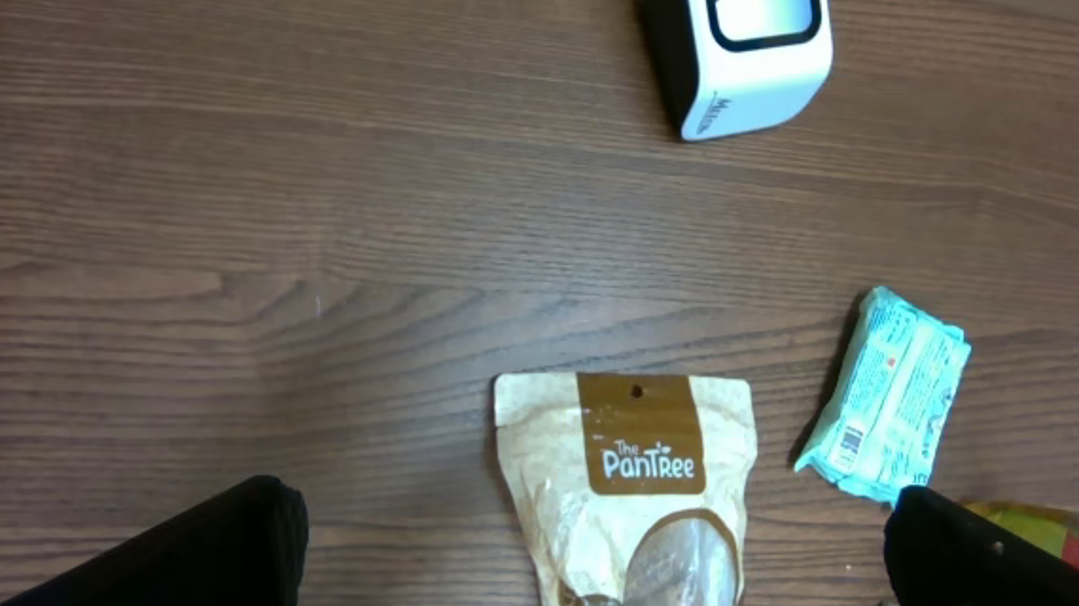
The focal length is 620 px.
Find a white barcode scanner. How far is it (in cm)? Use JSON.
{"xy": [733, 10], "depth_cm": 33.2}
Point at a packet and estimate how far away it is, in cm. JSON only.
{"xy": [623, 447], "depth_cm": 31.4}
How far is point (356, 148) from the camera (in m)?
0.34
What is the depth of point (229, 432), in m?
0.30
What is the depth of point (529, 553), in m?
0.33
